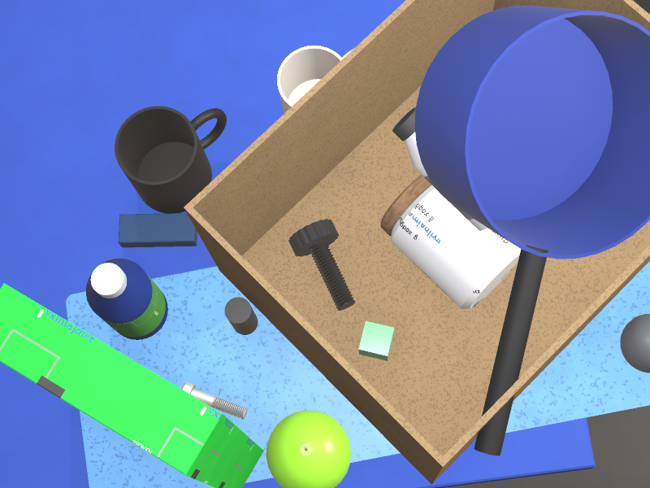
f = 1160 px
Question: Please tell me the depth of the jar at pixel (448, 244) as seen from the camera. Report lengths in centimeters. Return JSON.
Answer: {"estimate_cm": 108.7}

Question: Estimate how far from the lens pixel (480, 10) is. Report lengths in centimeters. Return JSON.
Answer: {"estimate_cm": 118.0}

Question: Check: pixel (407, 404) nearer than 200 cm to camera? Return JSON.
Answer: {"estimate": true}

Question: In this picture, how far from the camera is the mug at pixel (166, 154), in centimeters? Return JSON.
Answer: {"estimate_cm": 121.3}

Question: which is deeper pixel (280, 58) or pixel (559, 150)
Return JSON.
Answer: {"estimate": "pixel (280, 58)"}

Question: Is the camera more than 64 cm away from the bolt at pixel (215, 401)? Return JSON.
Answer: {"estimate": true}

